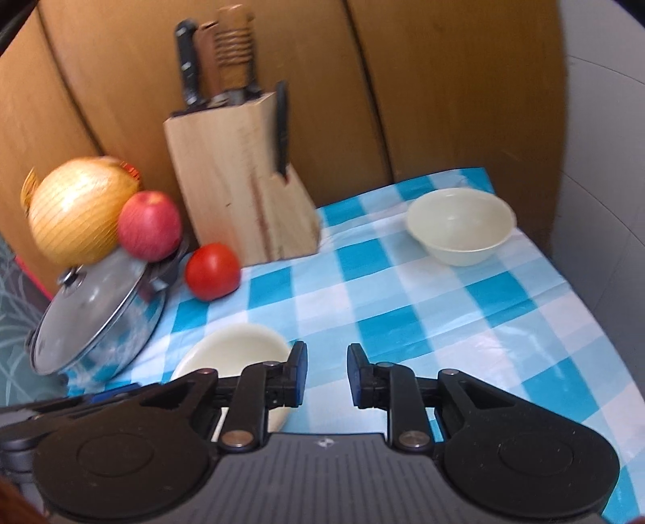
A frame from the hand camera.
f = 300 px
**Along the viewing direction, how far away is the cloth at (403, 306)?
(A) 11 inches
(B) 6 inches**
(A) 11 inches

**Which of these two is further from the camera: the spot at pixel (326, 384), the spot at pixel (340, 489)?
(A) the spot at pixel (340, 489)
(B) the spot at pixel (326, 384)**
(B) the spot at pixel (326, 384)

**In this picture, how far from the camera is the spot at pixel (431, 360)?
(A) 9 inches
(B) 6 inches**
(A) 9 inches

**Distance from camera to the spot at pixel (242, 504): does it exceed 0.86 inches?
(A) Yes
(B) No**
(A) Yes

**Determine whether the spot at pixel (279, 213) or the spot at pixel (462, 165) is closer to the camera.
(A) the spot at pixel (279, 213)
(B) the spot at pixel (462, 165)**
(A) the spot at pixel (279, 213)

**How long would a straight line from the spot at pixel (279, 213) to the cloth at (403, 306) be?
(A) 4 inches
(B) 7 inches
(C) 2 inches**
(B) 7 inches

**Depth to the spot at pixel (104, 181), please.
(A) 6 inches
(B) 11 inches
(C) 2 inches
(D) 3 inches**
(B) 11 inches

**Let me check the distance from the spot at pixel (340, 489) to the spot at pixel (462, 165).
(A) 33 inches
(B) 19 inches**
(B) 19 inches

